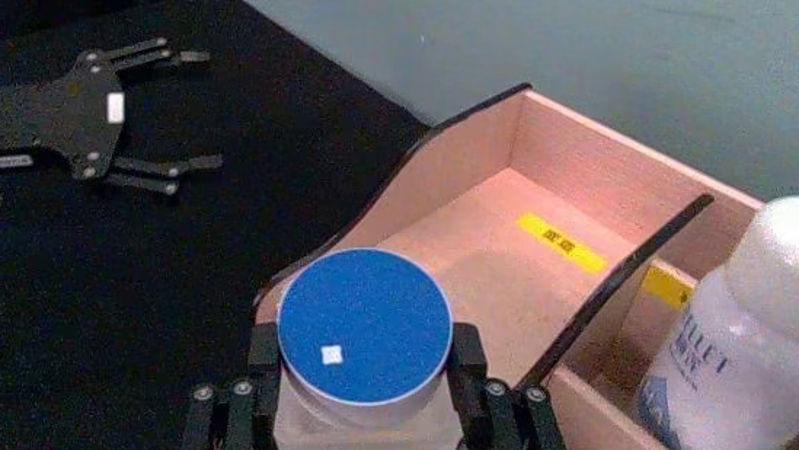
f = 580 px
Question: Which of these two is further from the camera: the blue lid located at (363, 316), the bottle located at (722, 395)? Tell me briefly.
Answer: It would be the bottle.

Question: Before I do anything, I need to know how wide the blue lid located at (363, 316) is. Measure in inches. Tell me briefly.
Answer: Best guess: 1.7 inches.

